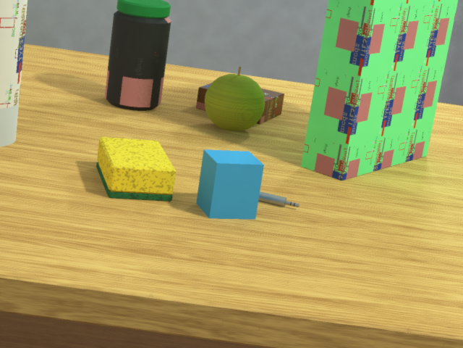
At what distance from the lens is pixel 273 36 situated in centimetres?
429.6

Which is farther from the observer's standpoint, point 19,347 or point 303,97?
point 19,347

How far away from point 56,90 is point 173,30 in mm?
3043

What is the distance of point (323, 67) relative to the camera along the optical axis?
1.157 meters

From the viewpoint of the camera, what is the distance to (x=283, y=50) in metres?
4.303

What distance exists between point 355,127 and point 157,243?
32.1 centimetres

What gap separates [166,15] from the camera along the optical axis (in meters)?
1.301

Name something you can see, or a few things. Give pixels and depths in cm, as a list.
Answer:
- sponge (135,170): 100.5 cm
- block (229,184): 99.0 cm

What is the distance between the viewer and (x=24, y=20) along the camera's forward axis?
3.594ft

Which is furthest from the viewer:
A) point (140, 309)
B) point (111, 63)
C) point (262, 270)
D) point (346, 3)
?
point (111, 63)

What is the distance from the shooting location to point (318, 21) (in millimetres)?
4247

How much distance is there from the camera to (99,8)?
14.431 ft

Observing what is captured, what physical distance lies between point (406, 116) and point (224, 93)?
8.12 inches

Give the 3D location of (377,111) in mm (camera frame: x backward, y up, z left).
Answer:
(-1180, 66, -155)

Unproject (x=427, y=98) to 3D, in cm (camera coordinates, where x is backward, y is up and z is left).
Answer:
(-126.6, 8.5, -22.3)

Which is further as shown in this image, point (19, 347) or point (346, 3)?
point (19, 347)

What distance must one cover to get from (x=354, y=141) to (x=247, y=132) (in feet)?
0.583

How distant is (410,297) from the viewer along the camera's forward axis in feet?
2.901
